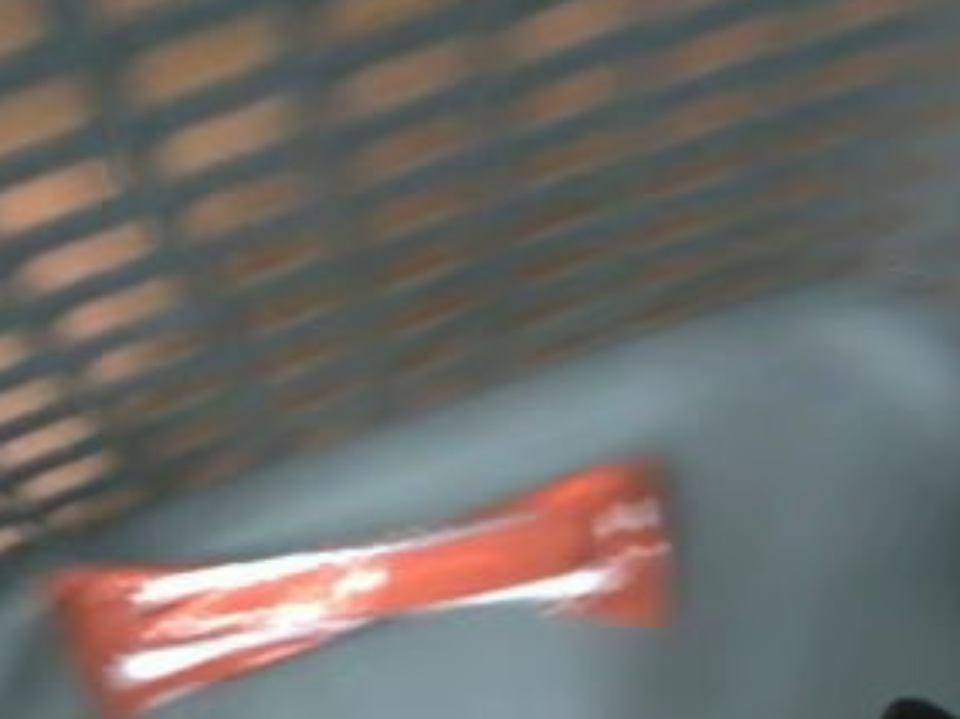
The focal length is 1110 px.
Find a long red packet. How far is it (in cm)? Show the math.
Position in the image: (178, 625)
Endpoints: (71, 646), (669, 538)
Size in pixels = sqrt((669 - 71)**2 + (646 - 538)**2) = 608 px
Physical size ~ 18.6 cm
Depth = focal length * physical size / size in pixels = 1110 * 18.6 / 608 = 34.0 cm
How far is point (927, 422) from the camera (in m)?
0.34
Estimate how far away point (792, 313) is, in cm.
35.9
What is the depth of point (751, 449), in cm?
34.5
